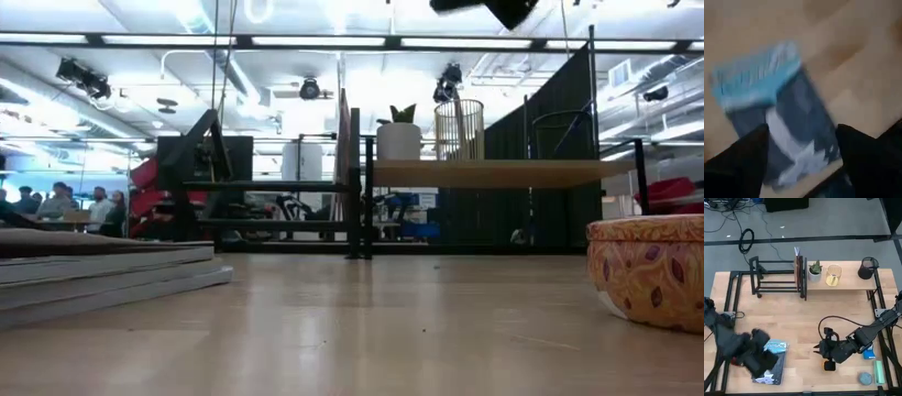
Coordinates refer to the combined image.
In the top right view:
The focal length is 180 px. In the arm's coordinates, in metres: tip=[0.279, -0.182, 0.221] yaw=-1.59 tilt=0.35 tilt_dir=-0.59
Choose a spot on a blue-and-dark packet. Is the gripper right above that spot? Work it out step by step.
Blue-and-dark packet: pixel (780, 115)
Spot straight below the gripper: (769, 104)
Gap right in the image ~ 0.018 m
Gap up in the image ~ -0.017 m
Image right, in the arm's axes = (cos(yaw), sin(yaw)) = (cos(-1.59), sin(-1.59)) = (-0.019, -1.000)
Image up, in the arm's axes = (-sin(yaw), cos(yaw)) = (1.000, -0.019)
Move = gap right * image right + gap up * image up = 0.018 * (-0.019, -1.000) + (-0.017) * (1.000, -0.019) = (-0.017, -0.018) m
New position = tip + move = (0.279, -0.182) + (-0.017, -0.018) = (0.262, -0.200) m
Length of the move = sqrt((-0.017)**2 + (-0.018)**2) = 0.025 m
Lined up (within 0.02 m)? 0.025 >= 0.02, so no
